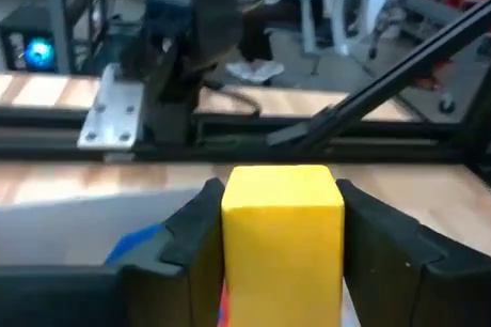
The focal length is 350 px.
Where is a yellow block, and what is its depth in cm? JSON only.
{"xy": [281, 204], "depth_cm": 8.2}
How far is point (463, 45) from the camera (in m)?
0.34
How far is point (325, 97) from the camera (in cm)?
54.5
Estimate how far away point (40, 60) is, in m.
1.65
